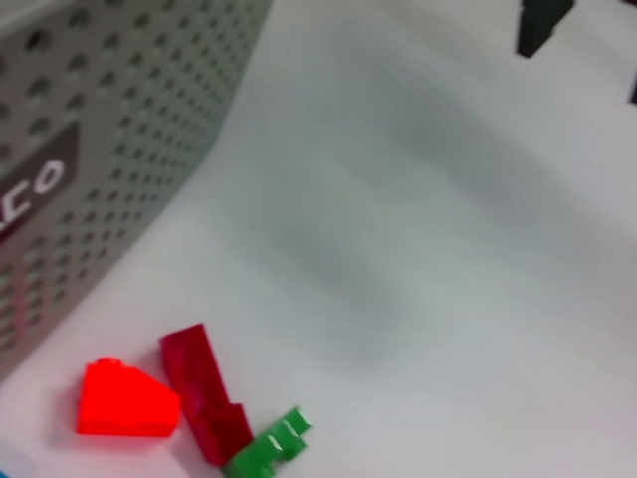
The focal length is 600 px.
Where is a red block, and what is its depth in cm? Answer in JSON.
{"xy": [217, 420], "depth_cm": 21.1}
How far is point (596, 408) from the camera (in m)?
0.291
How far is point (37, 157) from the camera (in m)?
0.120
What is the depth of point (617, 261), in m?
0.363
